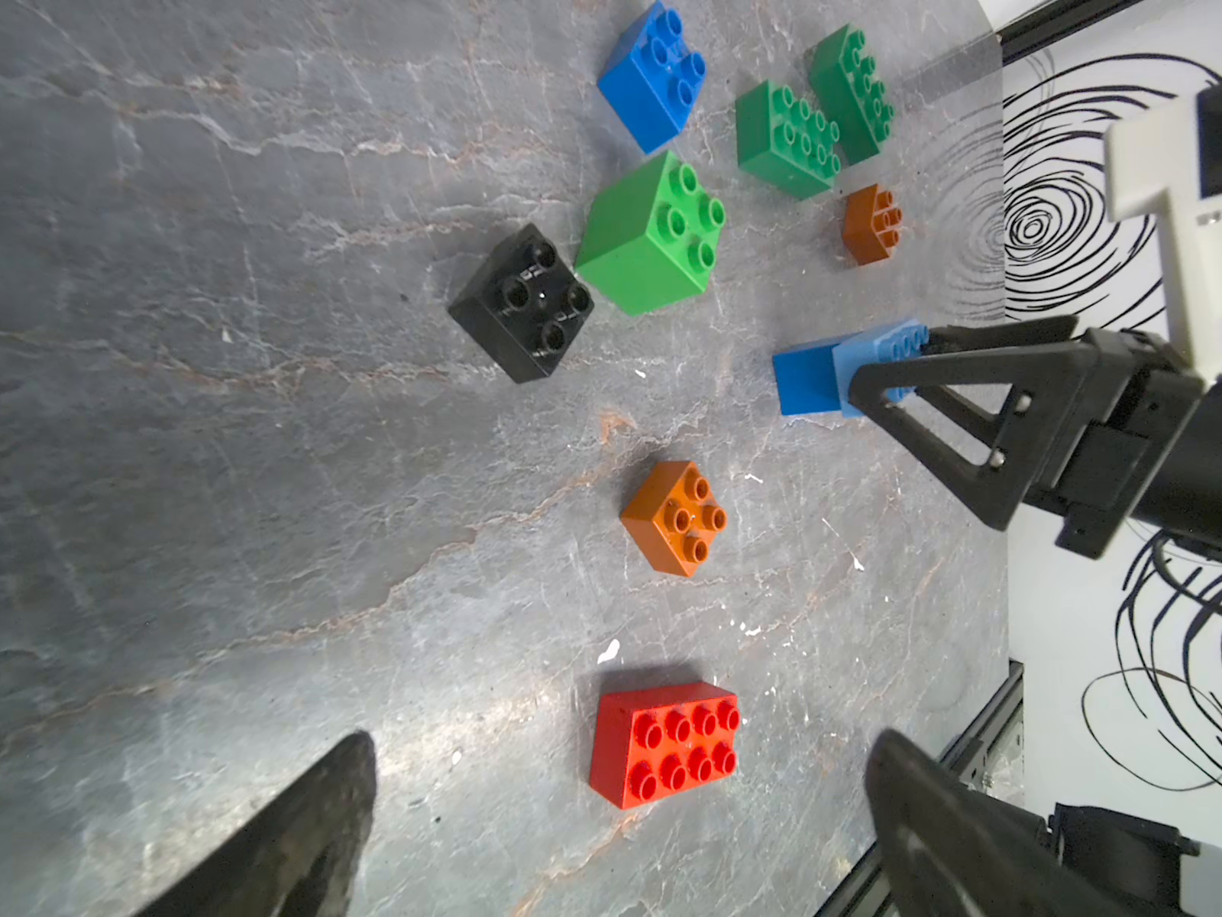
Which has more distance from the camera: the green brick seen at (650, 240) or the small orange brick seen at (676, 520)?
small orange brick
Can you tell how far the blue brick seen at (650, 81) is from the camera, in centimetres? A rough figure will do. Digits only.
19
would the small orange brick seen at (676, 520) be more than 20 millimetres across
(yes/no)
yes
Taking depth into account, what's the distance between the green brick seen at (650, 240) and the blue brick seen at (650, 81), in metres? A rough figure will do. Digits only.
0.07
